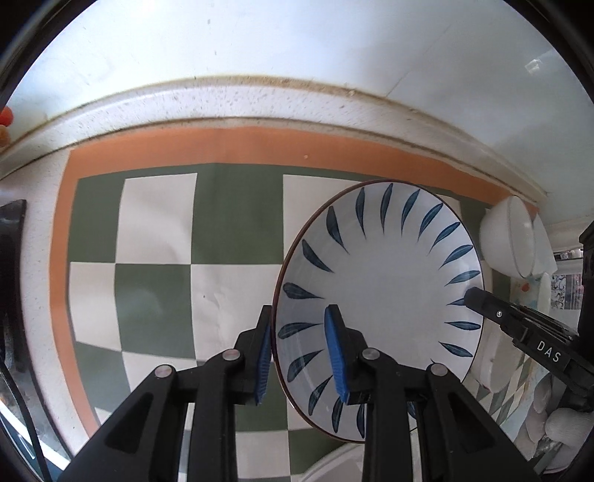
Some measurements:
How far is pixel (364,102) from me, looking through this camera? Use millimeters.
Roughly 183 millimeters.
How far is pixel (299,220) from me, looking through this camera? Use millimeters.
Roughly 193 millimeters.
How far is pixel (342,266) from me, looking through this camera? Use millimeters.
Roughly 132 millimeters.
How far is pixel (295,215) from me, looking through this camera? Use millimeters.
Roughly 192 millimeters.
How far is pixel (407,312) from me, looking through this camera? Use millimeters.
Roughly 149 millimeters.
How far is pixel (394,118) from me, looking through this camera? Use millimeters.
Roughly 200 millimeters.
